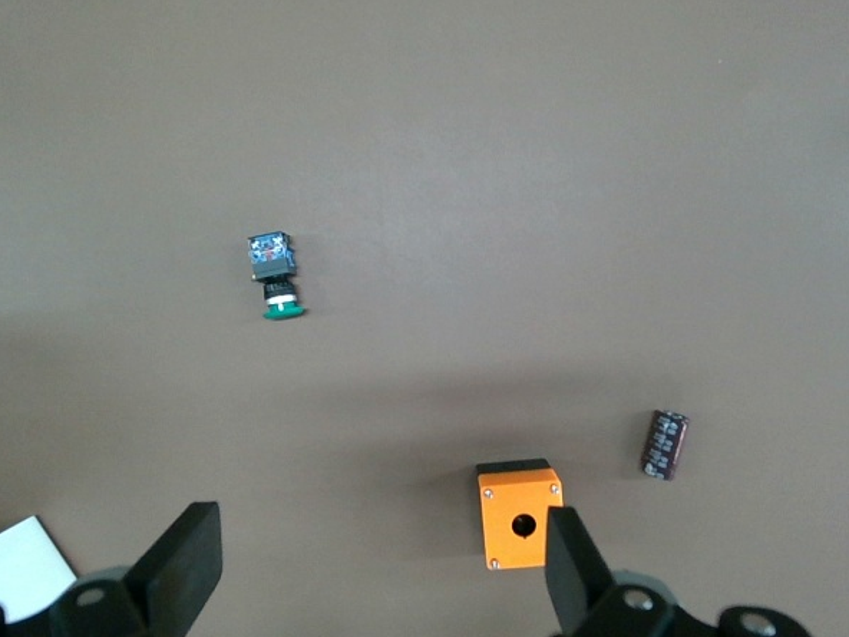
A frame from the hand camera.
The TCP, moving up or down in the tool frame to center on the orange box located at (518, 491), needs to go 13.1 cm down.
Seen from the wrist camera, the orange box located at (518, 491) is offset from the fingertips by 9.6 cm right.
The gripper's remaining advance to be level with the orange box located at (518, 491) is 31.3 cm.
